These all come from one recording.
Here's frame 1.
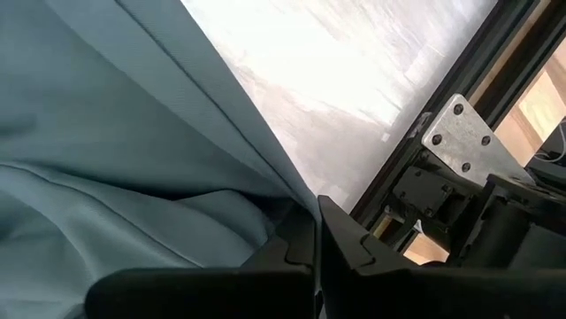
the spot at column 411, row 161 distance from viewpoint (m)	0.240
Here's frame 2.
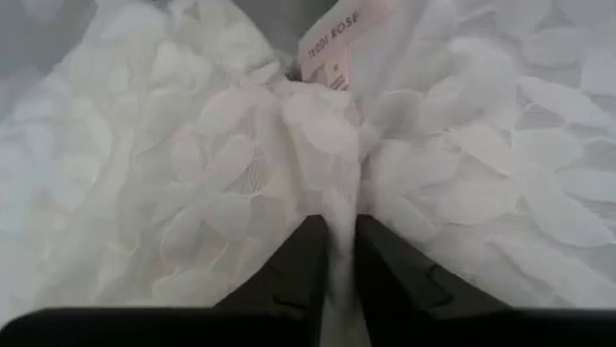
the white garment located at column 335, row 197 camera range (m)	0.110
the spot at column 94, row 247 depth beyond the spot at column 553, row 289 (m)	0.034
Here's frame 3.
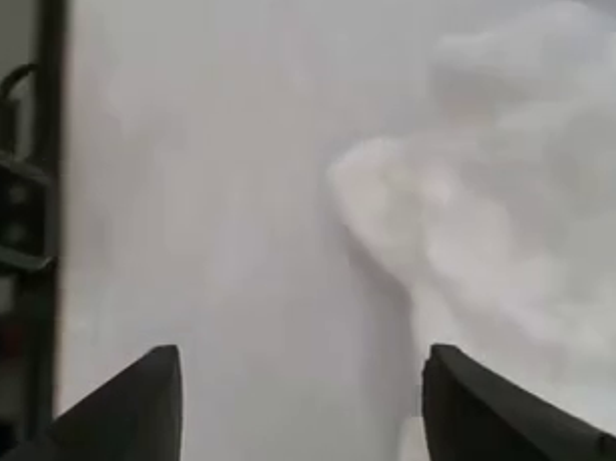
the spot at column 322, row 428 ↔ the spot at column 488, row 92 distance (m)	0.140
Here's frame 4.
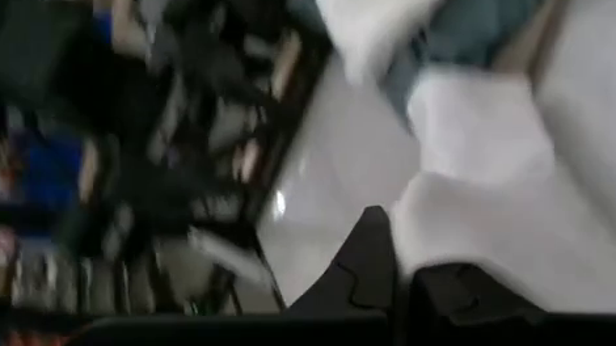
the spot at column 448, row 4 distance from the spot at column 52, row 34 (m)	0.281
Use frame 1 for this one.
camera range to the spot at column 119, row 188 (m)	0.165
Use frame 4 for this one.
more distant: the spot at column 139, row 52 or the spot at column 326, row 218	spot at column 326, row 218
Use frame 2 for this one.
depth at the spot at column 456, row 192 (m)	0.098
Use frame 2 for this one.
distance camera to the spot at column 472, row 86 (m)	0.102
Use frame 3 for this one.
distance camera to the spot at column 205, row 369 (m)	0.253
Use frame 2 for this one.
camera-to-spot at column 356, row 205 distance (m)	0.110
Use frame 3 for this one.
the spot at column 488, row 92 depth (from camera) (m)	0.254
